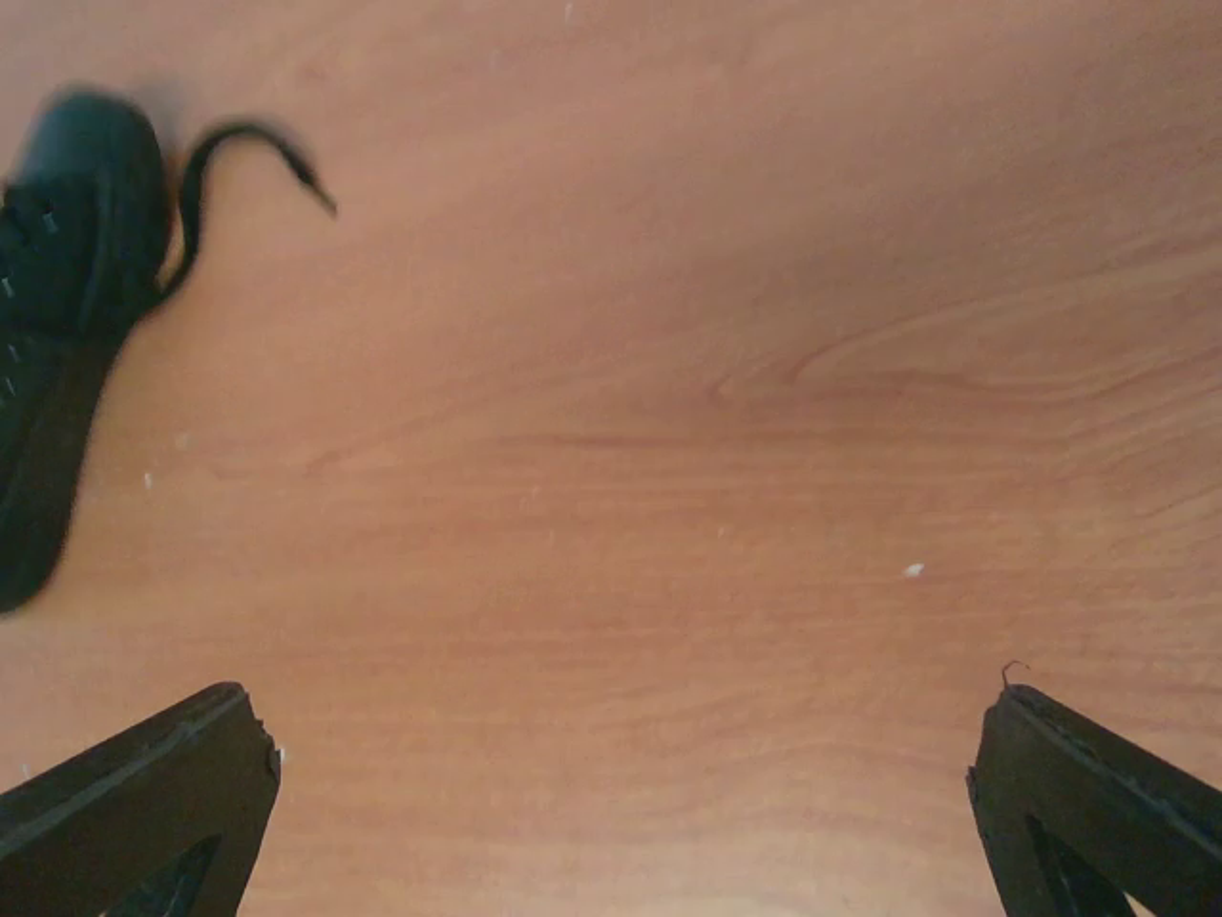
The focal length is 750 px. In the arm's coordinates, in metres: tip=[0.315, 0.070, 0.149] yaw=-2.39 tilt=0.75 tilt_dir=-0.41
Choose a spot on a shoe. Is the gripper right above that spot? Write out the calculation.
Shoe: pixel (86, 195)
Spot straight below the gripper: (785, 670)
Gap right in the image ≈ -0.295 m
Gap up in the image ≈ 0.200 m
Image right, in the arm's axes = (cos(yaw), sin(yaw)) = (cos(-2.39), sin(-2.39)) = (-0.731, -0.683)
Image up, in the arm's axes = (-sin(yaw), cos(yaw)) = (0.683, -0.731)
Move = gap right × image right + gap up × image up = -0.295 × (-0.731, -0.683) + 0.200 × (0.683, -0.731) = (0.352, 0.055) m
Goal = tip + move = (0.315, 0.070) + (0.352, 0.055) = (0.667, 0.125) m
Distance to move = √(0.352² + 0.055²) = 0.356 m
Lined up (within 0.02 m)? 0.356 ≥ 0.02, so no
